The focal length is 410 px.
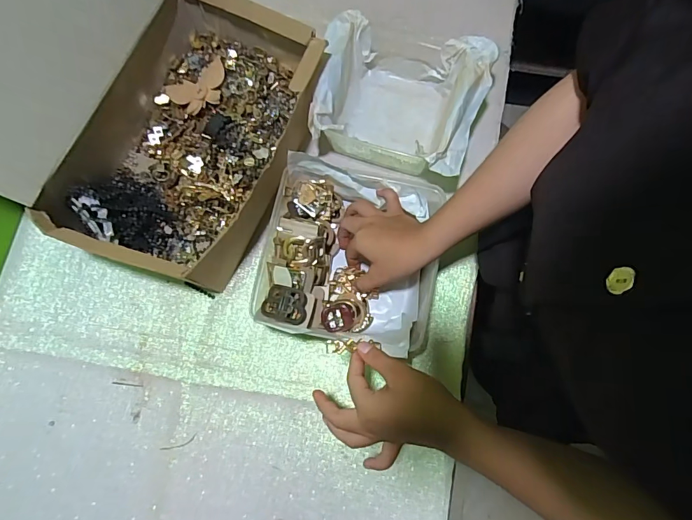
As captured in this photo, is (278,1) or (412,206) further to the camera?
(278,1)

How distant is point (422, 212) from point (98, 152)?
40.3cm

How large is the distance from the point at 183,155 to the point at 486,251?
1.322 feet

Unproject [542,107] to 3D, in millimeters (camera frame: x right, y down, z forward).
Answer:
(163, -126, 332)

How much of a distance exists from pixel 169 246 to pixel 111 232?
0.221 ft

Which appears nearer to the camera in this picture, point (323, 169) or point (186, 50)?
point (323, 169)

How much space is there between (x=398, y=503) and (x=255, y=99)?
514 millimetres

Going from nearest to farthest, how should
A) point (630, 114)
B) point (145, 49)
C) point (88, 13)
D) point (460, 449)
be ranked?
1. point (630, 114)
2. point (460, 449)
3. point (88, 13)
4. point (145, 49)

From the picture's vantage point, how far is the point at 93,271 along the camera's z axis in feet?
1.751

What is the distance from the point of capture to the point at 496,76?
0.567m

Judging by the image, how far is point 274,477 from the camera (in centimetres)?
47.3

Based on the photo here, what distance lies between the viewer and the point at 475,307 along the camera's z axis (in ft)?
1.657

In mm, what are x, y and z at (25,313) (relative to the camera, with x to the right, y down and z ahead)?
(-390, 66, 524)

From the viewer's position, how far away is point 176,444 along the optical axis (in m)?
0.488

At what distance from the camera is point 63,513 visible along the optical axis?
47.4 cm

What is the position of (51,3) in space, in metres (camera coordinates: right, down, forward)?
(-0.294, -0.256, 0.432)

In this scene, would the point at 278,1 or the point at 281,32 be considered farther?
the point at 278,1

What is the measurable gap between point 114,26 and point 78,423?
450mm

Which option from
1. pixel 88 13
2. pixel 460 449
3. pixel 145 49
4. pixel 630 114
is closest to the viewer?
pixel 630 114

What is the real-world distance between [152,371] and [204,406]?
77mm

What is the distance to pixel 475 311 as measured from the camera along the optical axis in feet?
1.650

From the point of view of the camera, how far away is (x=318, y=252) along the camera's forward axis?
0.481m

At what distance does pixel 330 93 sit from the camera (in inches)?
19.81
